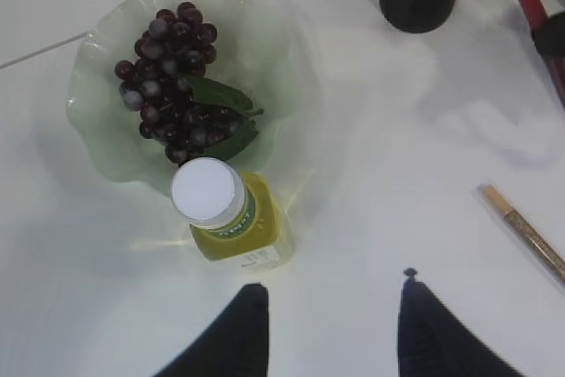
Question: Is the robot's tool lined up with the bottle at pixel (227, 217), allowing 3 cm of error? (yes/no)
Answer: No.

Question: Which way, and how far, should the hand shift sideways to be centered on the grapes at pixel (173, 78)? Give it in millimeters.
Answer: 146 mm to the left.

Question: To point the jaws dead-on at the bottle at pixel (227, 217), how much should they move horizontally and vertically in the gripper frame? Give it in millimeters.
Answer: 61 mm to the left / 50 mm down.

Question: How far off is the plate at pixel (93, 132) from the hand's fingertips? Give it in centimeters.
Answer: 41.8 cm.

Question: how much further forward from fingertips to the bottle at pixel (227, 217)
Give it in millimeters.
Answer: 169 mm.

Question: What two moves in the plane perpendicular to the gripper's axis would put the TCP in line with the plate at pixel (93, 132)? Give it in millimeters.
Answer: 220 mm to the left / 48 mm down.

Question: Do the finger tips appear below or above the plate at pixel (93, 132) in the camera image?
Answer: Below.

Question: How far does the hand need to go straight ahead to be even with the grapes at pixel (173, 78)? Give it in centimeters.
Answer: 37.3 cm.

